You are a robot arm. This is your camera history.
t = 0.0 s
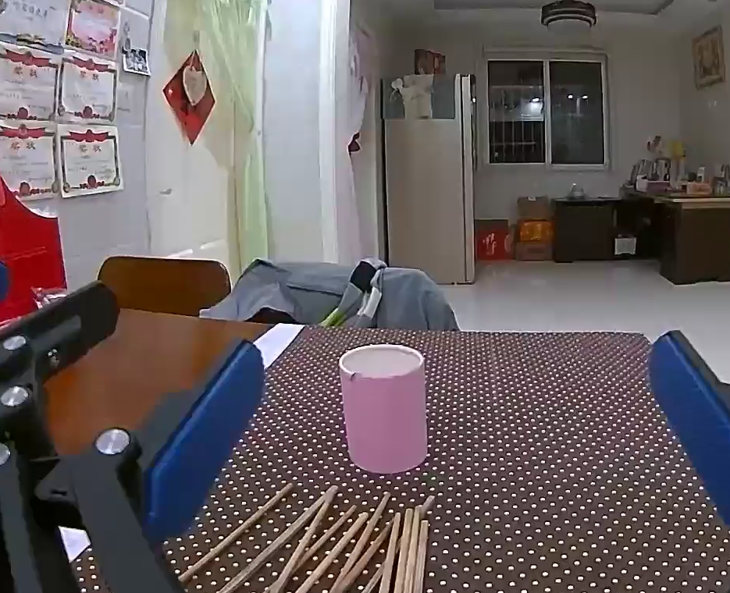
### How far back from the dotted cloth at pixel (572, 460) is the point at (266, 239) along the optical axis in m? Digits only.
2.10

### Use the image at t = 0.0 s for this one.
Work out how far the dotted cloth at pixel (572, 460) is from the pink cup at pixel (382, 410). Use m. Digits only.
0.19

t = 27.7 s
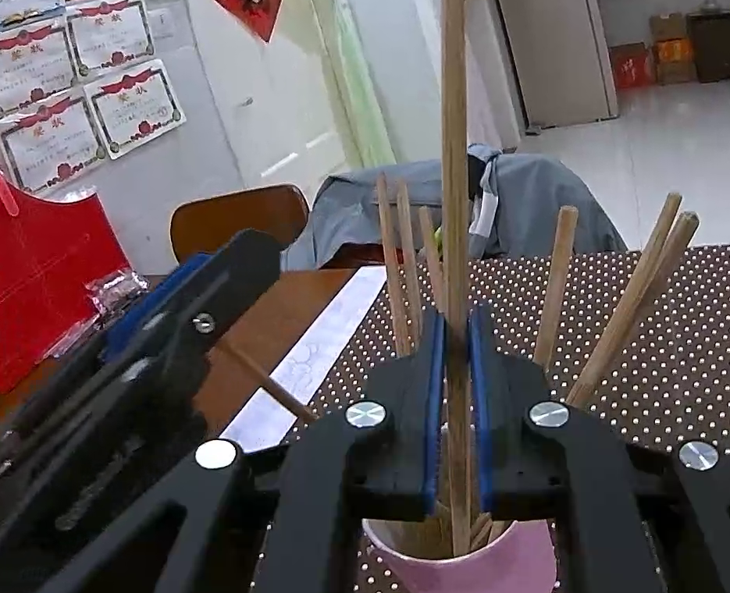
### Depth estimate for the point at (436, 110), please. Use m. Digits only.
2.06

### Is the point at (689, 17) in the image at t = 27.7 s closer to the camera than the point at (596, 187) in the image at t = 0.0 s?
yes

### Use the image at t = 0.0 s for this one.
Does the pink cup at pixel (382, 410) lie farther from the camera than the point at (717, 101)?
no

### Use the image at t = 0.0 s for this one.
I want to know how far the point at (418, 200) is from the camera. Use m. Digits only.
3.83

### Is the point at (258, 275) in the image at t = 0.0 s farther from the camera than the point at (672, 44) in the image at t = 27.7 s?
no

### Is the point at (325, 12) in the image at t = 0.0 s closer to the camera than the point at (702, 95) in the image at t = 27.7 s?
yes

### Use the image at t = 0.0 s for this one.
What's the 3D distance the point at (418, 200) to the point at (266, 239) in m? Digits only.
1.68

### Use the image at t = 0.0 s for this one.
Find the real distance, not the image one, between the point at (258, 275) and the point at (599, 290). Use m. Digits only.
3.13

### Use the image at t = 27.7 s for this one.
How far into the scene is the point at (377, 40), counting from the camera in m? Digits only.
1.99

